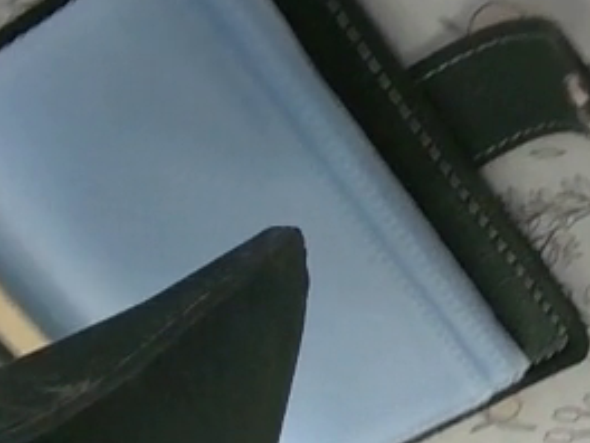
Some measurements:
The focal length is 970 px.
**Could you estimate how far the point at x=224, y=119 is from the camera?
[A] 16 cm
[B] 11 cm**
[A]

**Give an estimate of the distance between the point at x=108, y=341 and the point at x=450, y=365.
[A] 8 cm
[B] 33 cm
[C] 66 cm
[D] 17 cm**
[A]

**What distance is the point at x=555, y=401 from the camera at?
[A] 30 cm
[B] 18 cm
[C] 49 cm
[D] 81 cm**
[B]

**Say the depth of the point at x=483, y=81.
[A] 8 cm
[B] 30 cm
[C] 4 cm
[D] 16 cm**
[D]

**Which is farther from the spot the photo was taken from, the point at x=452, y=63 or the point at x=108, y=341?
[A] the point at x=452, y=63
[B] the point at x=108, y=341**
[A]

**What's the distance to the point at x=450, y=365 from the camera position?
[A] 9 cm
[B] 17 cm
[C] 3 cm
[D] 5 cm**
[B]

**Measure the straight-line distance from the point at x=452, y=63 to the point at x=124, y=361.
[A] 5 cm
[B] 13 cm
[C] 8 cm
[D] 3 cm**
[C]

